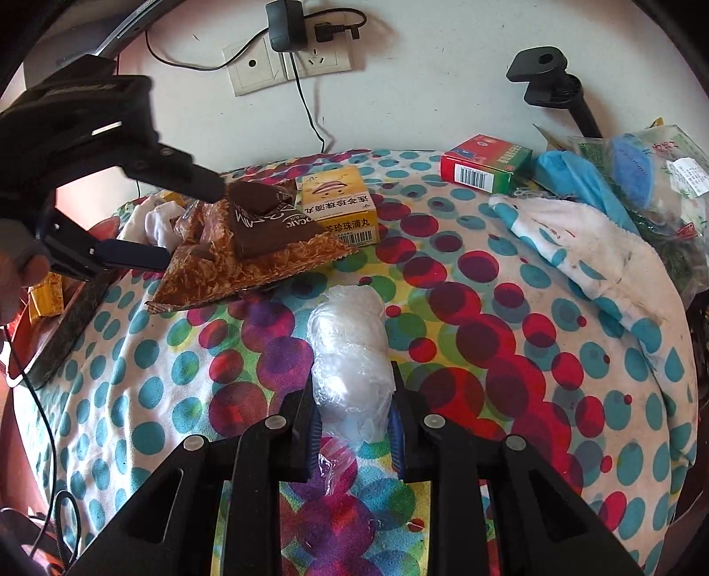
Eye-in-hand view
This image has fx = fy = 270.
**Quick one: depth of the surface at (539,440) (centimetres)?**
Roughly 9 cm.

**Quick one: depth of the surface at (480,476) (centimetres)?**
Roughly 6 cm.

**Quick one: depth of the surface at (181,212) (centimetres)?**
Roughly 22 cm.

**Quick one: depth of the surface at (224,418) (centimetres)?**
Roughly 12 cm.

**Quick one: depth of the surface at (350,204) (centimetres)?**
Roughly 18 cm.

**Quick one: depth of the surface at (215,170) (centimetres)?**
Roughly 38 cm.

